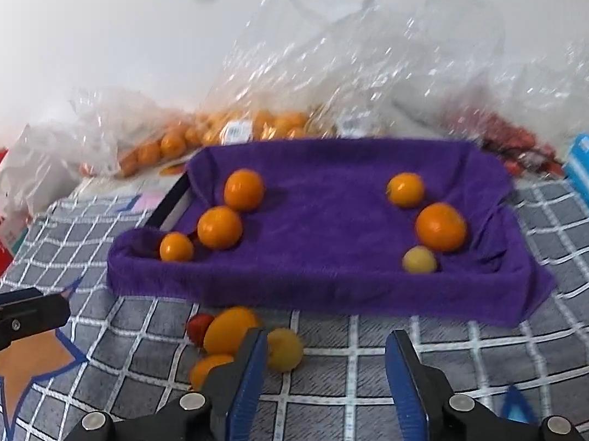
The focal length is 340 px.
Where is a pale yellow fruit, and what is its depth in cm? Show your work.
Position in the image: (419, 260)
Opposite edges: (401, 260), (435, 259)
Size in pixels = sqrt((435 - 401)^2 + (260 - 259)^2) = 34 px
True size ≈ 2.6 cm
Depth = focal length * true size / size in pixels = 340 * 2.6 / 34 = 26.0 cm
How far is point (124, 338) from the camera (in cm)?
23.8
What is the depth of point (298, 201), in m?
0.34
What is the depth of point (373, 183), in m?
0.35
